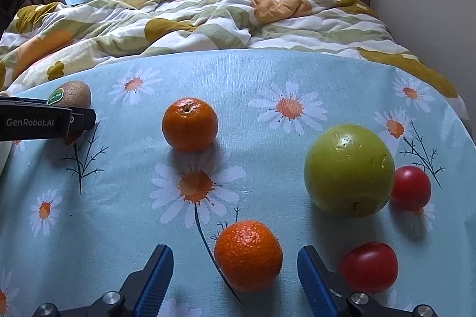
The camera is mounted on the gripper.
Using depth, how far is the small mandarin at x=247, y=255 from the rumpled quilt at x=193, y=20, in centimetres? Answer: 76.2 cm
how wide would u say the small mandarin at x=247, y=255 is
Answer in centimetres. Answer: 2.9 cm
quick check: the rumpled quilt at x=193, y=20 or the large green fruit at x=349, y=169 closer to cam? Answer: The large green fruit
